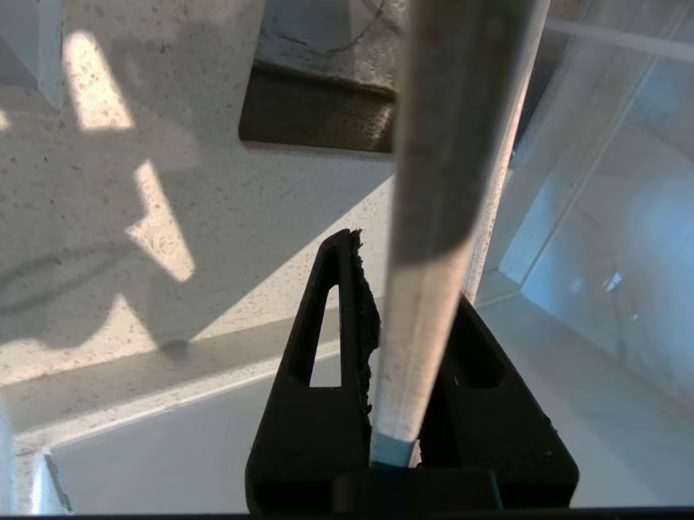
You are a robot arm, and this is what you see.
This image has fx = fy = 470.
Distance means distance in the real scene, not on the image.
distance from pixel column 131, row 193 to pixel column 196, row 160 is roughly 4.3 cm
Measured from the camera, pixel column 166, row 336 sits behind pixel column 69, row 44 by 13.2 cm.
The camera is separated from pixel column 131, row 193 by 26.9 cm.
